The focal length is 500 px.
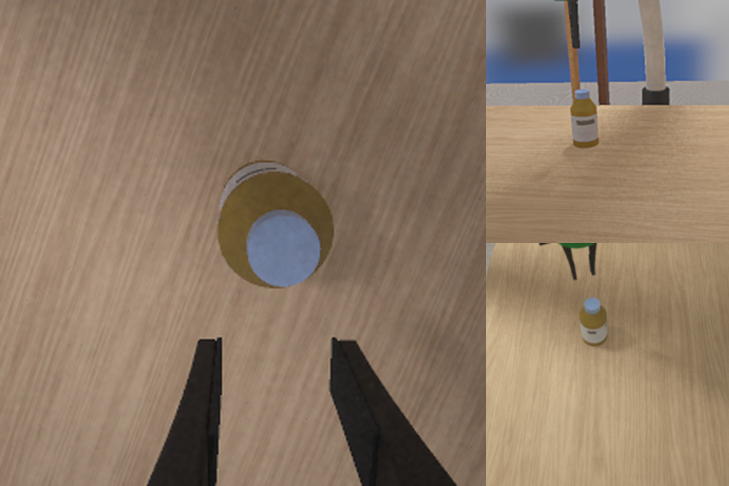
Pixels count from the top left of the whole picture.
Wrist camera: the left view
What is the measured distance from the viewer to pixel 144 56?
295 millimetres

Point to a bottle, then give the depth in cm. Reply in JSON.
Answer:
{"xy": [275, 233], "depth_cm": 20.5}

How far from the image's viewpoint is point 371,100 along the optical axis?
0.305 metres

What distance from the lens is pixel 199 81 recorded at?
11.78 inches

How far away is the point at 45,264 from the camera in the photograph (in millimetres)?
325

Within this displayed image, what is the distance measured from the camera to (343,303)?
1.107 feet

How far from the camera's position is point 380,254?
330 millimetres

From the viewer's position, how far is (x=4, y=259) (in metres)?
0.324
